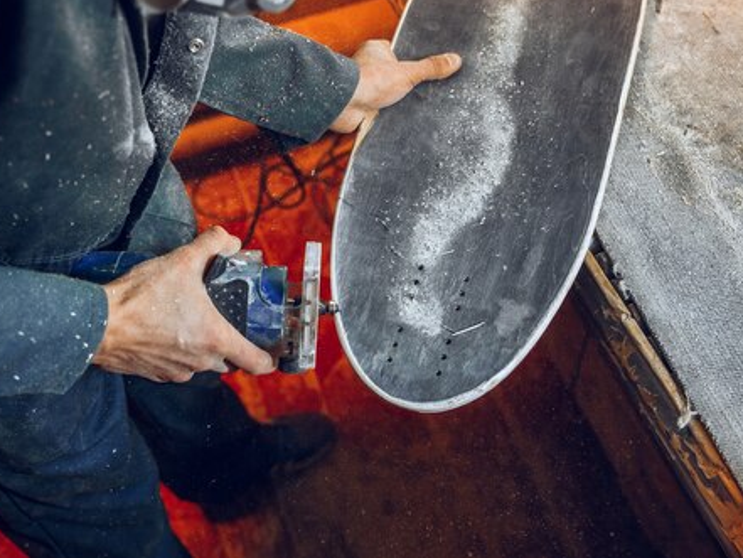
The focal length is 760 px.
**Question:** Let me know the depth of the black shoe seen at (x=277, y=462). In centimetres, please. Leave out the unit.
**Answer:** 115.8

